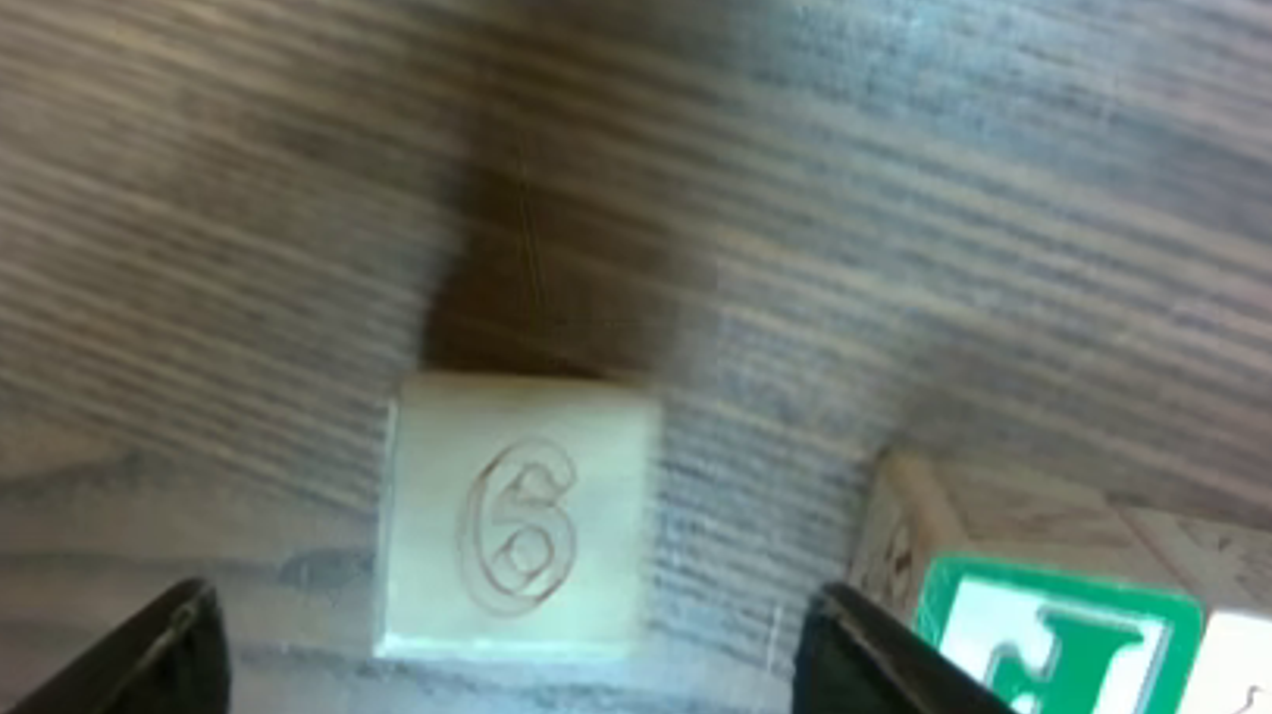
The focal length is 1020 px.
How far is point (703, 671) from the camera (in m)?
0.15
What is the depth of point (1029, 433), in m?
0.14
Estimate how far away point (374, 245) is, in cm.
14.8
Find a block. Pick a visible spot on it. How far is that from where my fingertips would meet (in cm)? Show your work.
Where the fingertips would meet: pixel (505, 638), depth ~ 9.5 cm
Block: pixel (521, 468), depth ~ 12.0 cm
Ahead = object depth - fingertip depth = 12.0 - 9.5 = 2.5 cm
Right of the fingertips ~ 0.2 cm
Down from the fingertips ~ -1.1 cm
Straight-line distance = sqrt(ahead**2 + right**2 + down**2) = sqrt(2.5**2 + 0.2**2 + (-1.1)**2) = 2.7 cm
